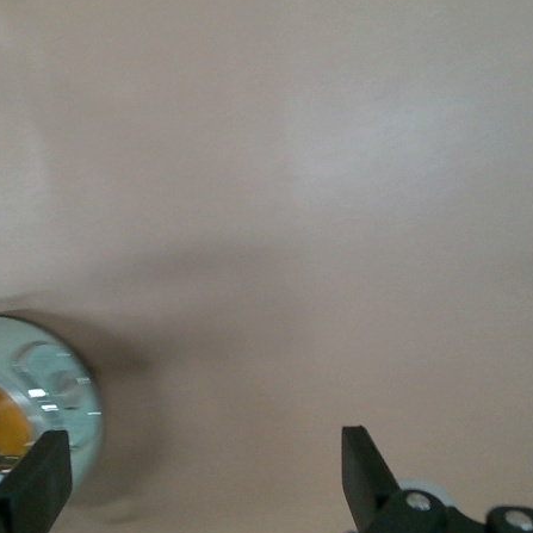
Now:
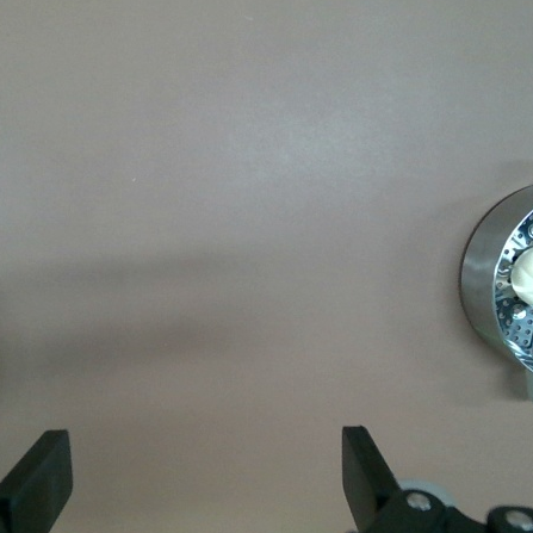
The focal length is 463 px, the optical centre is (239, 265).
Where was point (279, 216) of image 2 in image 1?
[482, 227]
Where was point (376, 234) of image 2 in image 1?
out of view
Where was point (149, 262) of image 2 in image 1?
[336, 292]
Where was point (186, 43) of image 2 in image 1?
[366, 46]
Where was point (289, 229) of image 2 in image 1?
[494, 241]
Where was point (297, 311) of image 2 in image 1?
[507, 333]
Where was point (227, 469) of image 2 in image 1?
hidden
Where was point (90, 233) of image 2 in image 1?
[268, 266]
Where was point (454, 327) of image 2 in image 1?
out of view
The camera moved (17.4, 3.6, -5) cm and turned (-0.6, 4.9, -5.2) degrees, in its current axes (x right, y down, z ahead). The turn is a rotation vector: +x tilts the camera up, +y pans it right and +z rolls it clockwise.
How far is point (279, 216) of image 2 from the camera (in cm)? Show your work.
Same point in image 1: (482, 227)
Lens distortion: small
Corrected for the turn = (482, 227) rotated by (0.6, -4.9, 5.2) degrees = (436, 243)
Disparity in x = 436 - 279 = 157 px
Pixels from centre = 436 - 239 = 197 px
Depth = (focal length * move right - pixels from centre * move ahead) / disparity = (463 * 17.4 - 197 * (-5)) / 157 = (8056.2 - (-985)) / 157 = 9041.2 / 157 = 57.6 cm
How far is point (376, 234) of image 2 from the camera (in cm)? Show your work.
Same point in image 1: out of view, so can't triangulate
Estimated depth ≈ 57.2 cm
